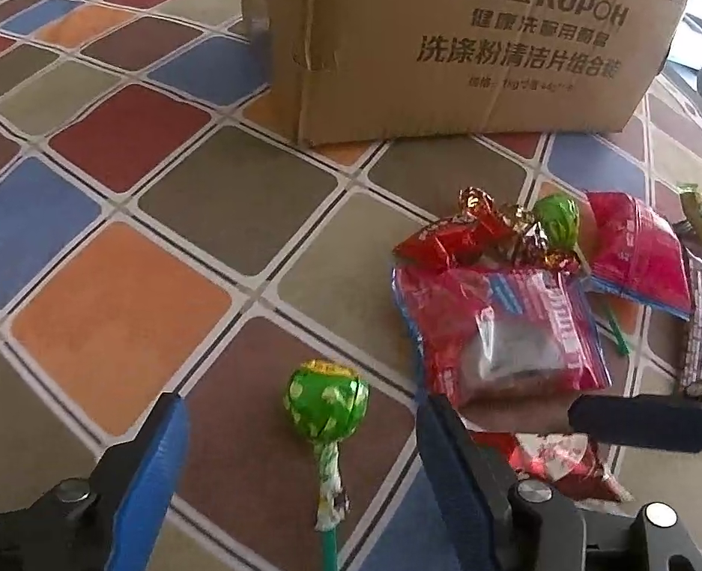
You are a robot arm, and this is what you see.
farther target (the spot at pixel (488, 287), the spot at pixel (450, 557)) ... The spot at pixel (488, 287).
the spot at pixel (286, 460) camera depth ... 13.5cm.
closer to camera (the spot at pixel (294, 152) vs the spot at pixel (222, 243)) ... The spot at pixel (222, 243).
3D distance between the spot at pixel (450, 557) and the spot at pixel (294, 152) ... 18.0cm.
